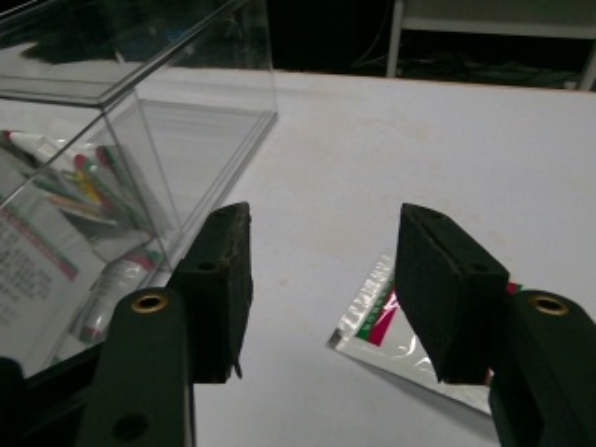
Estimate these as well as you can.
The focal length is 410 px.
I'd like the distance from the camera to the spot at pixel 377,354. (in cm) Digits only. -> 19.6
Of the box wall at 177,140 and the spot at pixel 503,75, which has the smaller depth? -> box wall at 177,140
The spot at pixel 49,313 is how far from the camera in cm? Digits only. -> 15.8
